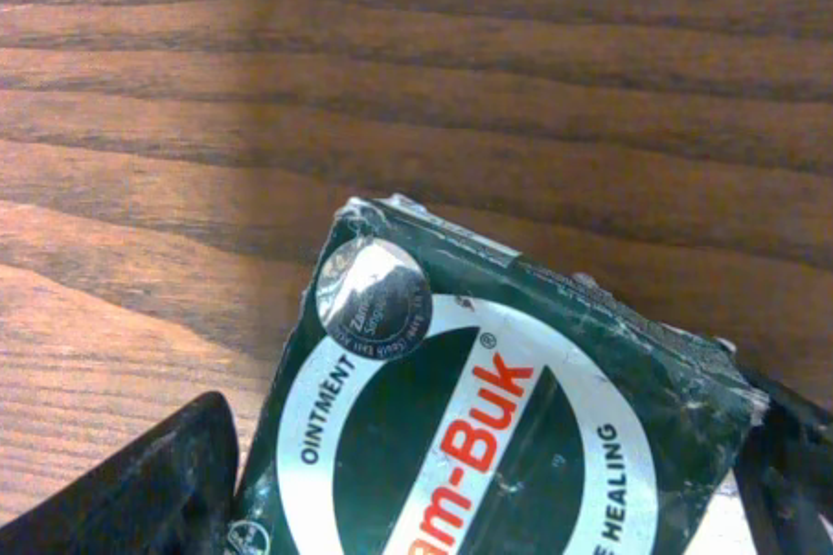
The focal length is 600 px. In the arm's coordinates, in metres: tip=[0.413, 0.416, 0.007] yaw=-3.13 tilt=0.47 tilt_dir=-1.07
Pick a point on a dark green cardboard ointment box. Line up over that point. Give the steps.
Dark green cardboard ointment box: at (497, 419)
Going straight down, the gripper lands at: (467, 440)
Gap right in the picture ~ 0.007 m
Gap up in the picture ~ 0.009 m
Picture right, in the arm's axes = (cos(yaw), sin(yaw)) = (cos(-3.13), sin(-3.13)) = (-1.000, -0.012)
Picture up, in the arm's axes = (-sin(yaw), cos(yaw)) = (0.012, -1.000)
Move = gap right * picture right + gap up * picture up = 0.007 * (-1.000, -0.012) + 0.009 * (0.012, -1.000) = (-0.007, -0.009) m
New position = tip + move = (0.413, 0.416) + (-0.007, -0.009) = (0.406, 0.407) m
Length of the move = sqrt((-0.007)**2 + (-0.009)**2) = 0.011 m
Lined up before moving (within 0.02 m)? 0.011 < 0.02, so yes
